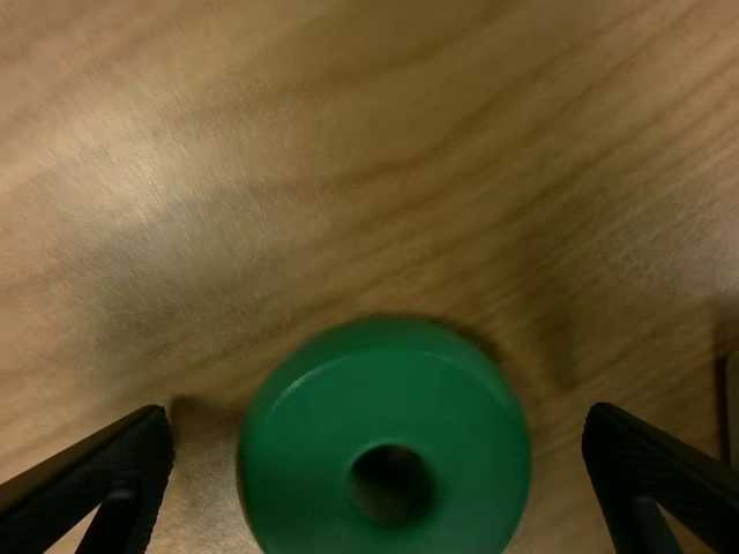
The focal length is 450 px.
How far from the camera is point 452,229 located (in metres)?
0.096

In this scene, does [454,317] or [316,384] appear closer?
[316,384]

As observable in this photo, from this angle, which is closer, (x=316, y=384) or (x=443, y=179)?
(x=316, y=384)

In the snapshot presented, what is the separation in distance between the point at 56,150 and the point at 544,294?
106 mm

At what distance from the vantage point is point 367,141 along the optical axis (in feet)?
0.303

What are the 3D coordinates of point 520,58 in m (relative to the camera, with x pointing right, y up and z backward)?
(0.030, 0.044, -0.092)

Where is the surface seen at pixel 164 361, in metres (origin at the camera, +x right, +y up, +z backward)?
(-0.045, -0.019, -0.096)

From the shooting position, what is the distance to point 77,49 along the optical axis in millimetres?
86

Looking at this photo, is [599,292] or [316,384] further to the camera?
[599,292]

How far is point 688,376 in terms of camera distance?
0.344ft

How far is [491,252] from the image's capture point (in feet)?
0.320

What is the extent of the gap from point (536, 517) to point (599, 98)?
97 mm

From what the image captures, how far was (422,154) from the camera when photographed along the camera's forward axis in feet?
0.307

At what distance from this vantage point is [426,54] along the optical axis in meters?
0.091

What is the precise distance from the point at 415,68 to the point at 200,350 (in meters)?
0.074

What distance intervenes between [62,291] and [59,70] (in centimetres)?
4.4

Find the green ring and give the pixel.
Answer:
(305, 446)

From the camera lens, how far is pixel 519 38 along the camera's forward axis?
0.299 ft
